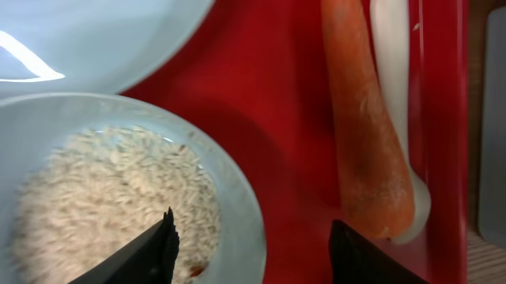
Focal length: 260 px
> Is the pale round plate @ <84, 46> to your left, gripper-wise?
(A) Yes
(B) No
A
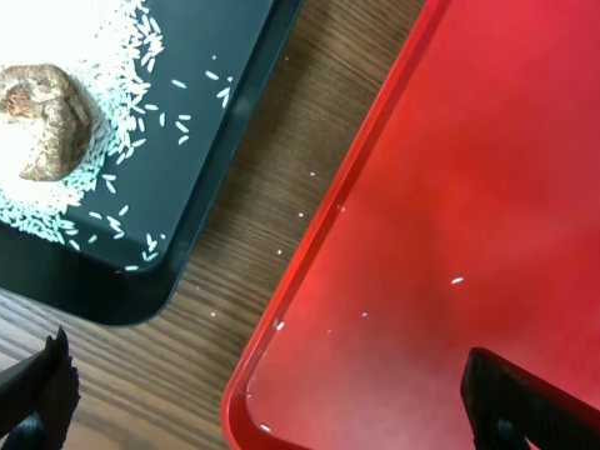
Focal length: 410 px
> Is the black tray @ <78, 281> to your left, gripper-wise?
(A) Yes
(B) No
A
